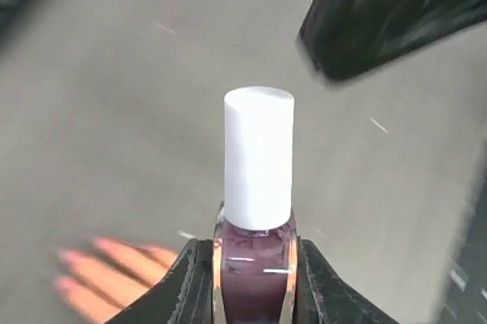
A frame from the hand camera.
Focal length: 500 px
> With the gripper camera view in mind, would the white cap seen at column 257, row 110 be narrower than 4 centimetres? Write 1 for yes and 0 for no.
1
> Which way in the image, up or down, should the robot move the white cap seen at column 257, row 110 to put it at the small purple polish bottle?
down
